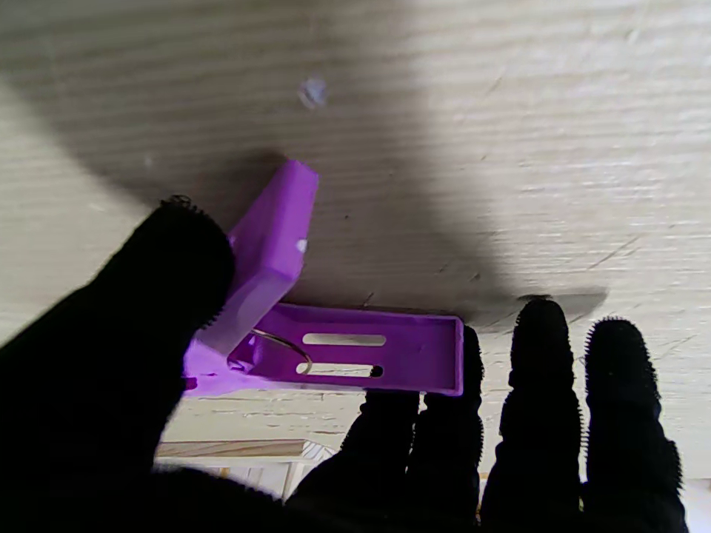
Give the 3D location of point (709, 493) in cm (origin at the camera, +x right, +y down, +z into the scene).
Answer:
(42.3, 27.3, 44.1)

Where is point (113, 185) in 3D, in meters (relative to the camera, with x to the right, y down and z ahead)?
(-0.060, -0.020, 0.106)

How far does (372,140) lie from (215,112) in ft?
0.105

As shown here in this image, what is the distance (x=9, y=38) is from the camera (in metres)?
0.076

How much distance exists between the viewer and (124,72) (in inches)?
3.10

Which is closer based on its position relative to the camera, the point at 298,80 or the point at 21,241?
the point at 298,80

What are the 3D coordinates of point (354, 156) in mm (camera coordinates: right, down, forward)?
(0, -24, 89)

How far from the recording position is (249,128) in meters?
0.086

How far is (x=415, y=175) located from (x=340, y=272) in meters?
0.047

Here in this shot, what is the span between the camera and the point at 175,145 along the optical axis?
0.093m

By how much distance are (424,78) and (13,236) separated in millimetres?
133

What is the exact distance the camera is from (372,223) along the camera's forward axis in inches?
4.21

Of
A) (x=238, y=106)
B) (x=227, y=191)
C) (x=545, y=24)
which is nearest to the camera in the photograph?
(x=545, y=24)

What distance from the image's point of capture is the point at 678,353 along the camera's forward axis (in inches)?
6.09

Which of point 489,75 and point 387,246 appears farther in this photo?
point 387,246

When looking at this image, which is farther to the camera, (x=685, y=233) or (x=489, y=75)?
(x=685, y=233)

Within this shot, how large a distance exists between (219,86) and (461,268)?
0.079 m

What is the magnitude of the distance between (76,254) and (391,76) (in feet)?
0.389

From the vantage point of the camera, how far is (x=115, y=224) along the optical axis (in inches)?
4.75

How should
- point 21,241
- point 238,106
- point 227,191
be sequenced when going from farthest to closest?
1. point 21,241
2. point 227,191
3. point 238,106

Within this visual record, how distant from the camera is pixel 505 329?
0.496ft

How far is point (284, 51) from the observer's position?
7.1 centimetres
